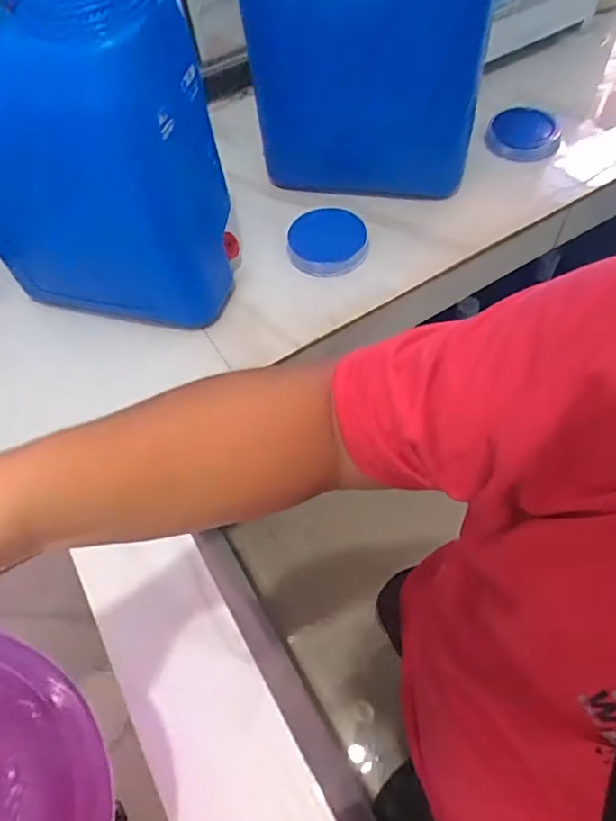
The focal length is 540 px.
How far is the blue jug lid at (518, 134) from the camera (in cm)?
92.7
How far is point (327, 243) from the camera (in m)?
0.81
